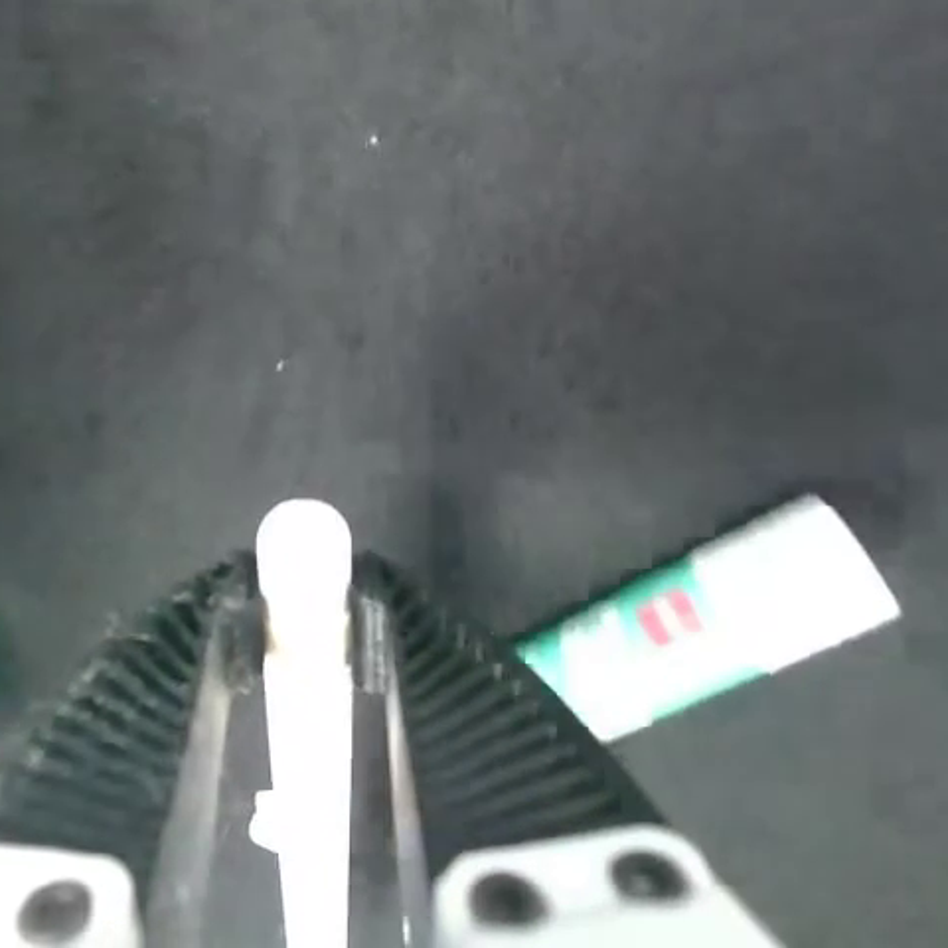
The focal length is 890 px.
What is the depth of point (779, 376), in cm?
13.4
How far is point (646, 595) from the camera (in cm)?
14.9
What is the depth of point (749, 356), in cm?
13.3
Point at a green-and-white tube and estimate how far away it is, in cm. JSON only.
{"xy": [704, 619], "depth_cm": 14.3}
